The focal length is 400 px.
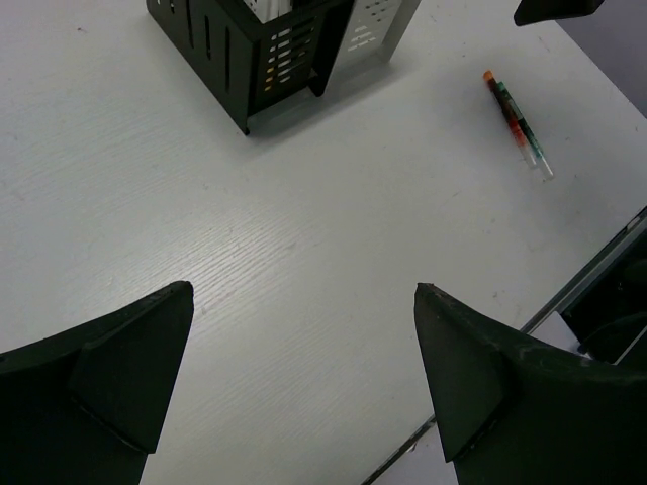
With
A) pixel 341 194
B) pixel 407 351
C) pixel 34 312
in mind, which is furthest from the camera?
pixel 341 194

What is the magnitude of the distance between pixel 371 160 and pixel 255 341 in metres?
0.23

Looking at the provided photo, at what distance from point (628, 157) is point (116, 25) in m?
0.66

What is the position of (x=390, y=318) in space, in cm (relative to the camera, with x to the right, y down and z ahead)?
(7.4, 7.1, 39.0)

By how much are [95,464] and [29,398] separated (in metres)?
0.03

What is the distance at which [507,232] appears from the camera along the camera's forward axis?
0.45 metres

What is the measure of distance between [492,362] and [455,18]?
59.3cm

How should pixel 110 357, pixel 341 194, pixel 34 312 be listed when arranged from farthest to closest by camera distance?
pixel 341 194, pixel 34 312, pixel 110 357

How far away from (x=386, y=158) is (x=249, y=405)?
29.4 cm

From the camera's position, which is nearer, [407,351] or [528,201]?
[407,351]

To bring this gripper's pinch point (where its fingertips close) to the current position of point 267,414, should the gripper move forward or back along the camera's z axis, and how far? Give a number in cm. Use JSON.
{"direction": "forward", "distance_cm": 19.2}

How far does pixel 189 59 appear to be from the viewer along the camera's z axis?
418 mm

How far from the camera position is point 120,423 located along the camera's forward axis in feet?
0.32

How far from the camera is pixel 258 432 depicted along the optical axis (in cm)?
33.5

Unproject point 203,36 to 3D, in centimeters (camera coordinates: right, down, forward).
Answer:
(-10.3, -19.2, 36.1)

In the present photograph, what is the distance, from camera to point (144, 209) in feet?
1.22

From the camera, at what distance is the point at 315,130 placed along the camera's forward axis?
1.440 ft

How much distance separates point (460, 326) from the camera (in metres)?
0.10

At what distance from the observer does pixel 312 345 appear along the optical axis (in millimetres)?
367

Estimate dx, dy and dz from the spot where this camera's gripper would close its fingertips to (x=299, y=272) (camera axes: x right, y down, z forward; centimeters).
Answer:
(-1.0, 0.8, 23.6)

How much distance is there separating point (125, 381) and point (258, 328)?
265mm

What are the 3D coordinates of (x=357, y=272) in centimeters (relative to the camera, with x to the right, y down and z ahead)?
(4.1, 2.6, 39.8)

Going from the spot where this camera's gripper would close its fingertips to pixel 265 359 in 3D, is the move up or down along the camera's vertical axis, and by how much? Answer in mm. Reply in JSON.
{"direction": "down", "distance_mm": 84}

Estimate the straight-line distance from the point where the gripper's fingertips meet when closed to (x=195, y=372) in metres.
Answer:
0.23

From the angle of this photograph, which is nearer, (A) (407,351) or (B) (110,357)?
(B) (110,357)

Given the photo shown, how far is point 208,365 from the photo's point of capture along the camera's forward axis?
344mm
